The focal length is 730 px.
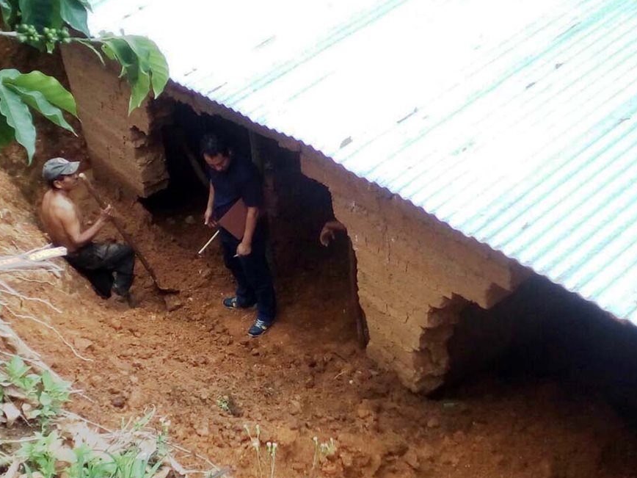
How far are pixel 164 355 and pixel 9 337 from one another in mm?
1726

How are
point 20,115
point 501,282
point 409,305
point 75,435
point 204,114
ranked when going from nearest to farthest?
point 20,115
point 75,435
point 501,282
point 409,305
point 204,114

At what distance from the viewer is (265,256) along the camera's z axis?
21.3 ft

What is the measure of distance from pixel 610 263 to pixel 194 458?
2.52 m

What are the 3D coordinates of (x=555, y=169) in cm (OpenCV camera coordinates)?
(132, -39, 414)

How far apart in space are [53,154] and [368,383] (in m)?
4.47

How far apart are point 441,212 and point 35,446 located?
2336mm

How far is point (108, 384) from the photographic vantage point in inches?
180

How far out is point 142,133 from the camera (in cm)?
716

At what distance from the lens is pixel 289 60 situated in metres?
5.57

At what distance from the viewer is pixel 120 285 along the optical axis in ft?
21.9

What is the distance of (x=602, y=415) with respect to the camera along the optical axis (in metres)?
5.44

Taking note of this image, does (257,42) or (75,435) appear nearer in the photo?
(75,435)

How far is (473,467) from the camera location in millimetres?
5012

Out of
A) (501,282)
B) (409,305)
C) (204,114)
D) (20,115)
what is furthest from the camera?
(204,114)

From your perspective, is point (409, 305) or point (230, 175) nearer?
point (409, 305)

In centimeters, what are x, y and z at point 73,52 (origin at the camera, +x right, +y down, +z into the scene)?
(-243, -185, 719)

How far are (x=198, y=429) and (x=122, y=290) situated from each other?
2.42 m

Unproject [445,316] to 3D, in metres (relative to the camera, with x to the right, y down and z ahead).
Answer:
(0.86, 0.53, 4.99)

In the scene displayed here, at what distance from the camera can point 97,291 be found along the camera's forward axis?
664 cm

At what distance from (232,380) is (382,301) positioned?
1268mm

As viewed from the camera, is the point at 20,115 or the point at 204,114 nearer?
the point at 20,115

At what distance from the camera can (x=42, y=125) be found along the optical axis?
785 cm
